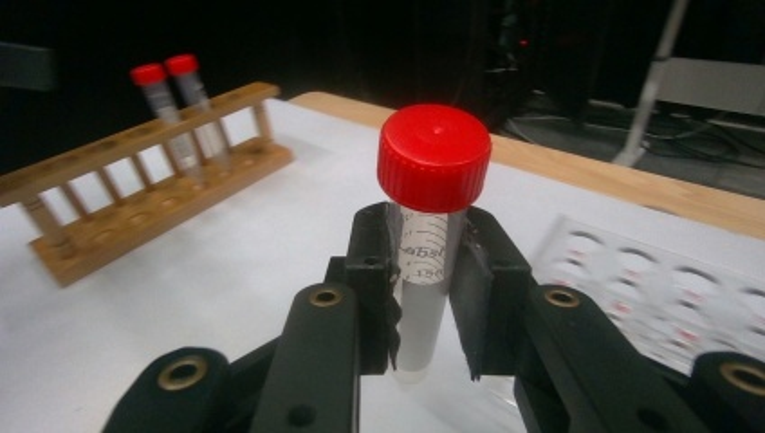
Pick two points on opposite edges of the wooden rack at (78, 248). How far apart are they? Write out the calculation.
Real size ≈ 21.7 cm
Edge pixels: (40, 228), (272, 142)
Apparent size = sqrt((272 - 40)^2 + (228 - 142)^2) = 247 px
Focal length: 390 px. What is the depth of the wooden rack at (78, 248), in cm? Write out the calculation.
Distance = focal length * real size / apparent size = 390 * 21.7 / 247 = 34.3 cm
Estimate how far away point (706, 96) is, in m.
1.310
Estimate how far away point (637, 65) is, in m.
1.785
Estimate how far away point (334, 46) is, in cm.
152.5
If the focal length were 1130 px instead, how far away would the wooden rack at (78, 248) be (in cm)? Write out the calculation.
Distance = focal length * real size / apparent size = 1130 * 21.7 / 247 = 99.3 cm
